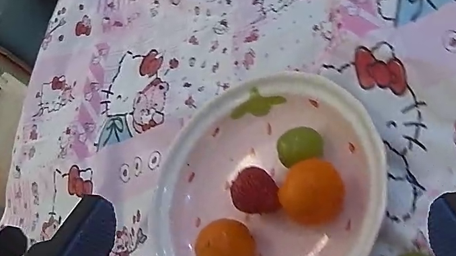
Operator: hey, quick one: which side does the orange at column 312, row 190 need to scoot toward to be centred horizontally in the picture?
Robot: left
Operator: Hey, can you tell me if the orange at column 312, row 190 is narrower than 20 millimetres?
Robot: no
